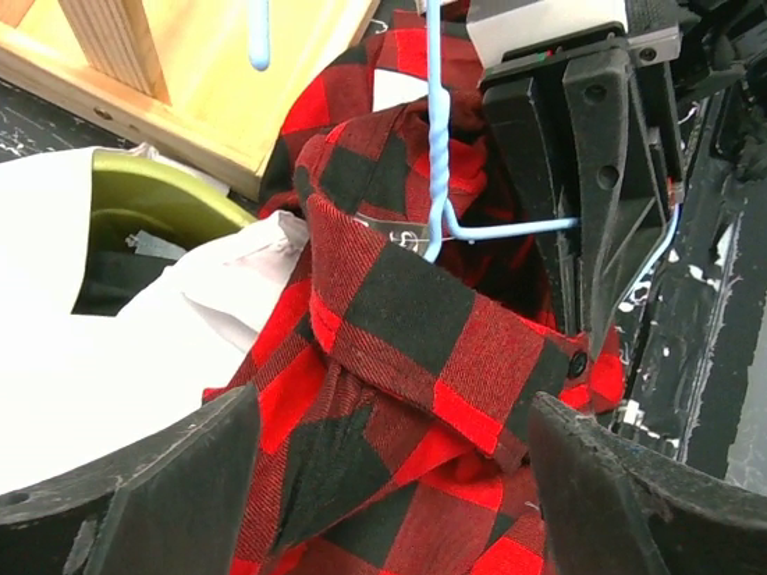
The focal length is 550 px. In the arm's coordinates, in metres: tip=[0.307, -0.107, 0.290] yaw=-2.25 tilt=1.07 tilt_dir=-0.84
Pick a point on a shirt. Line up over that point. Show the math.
Shirt: pixel (397, 368)
Going straight down, the gripper lands at: (367, 411)
Offset right in the image: about 0.008 m
Offset up in the image: about 0.014 m
Image right, in the arm's axes = (cos(yaw), sin(yaw)) = (cos(-2.25), sin(-2.25)) = (-0.628, -0.778)
Image up, in the arm's axes = (-sin(yaw), cos(yaw)) = (0.778, -0.628)
Move = offset right * image right + offset up * image up = 0.008 * (-0.628, -0.778) + 0.014 * (0.778, -0.628) = (0.006, -0.015) m
Goal = tip + move = (0.307, -0.107) + (0.006, -0.015) = (0.313, -0.122) m
Distance to move = sqrt(0.006^2 + (-0.015)^2) = 0.016 m
Already lined up (within 0.02 m)? 0.016 < 0.02, so yes
